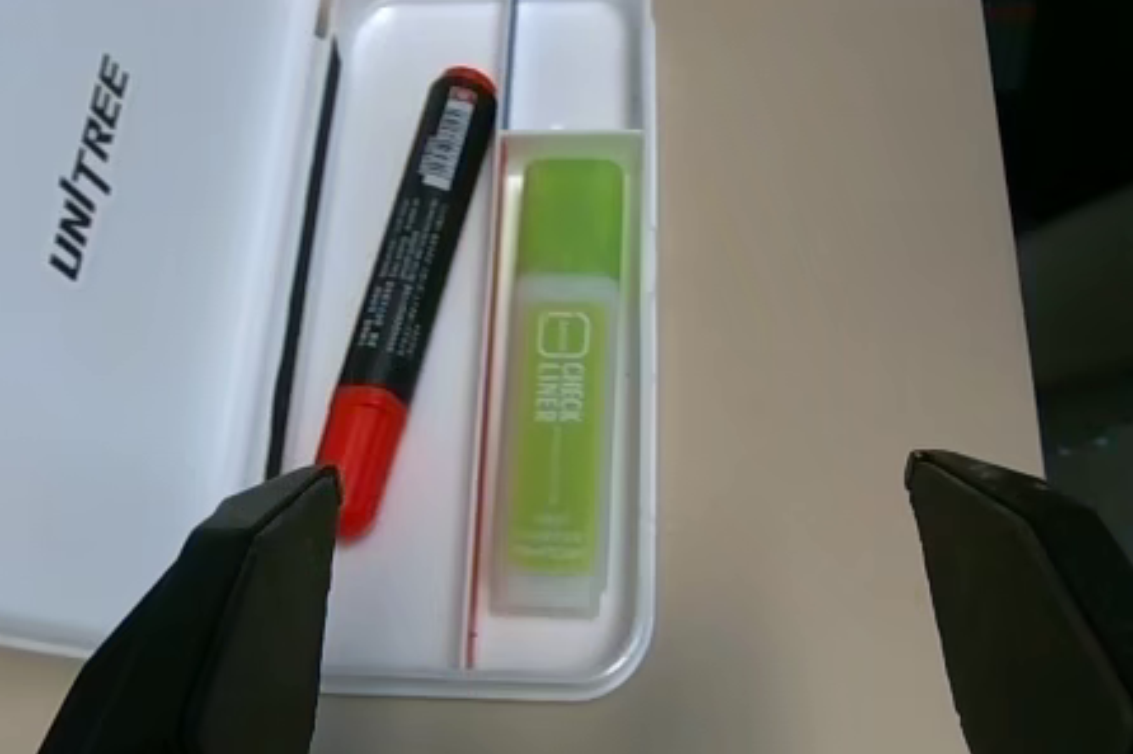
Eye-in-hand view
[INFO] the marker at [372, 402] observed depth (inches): 8.7
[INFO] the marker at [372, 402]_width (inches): 0.7
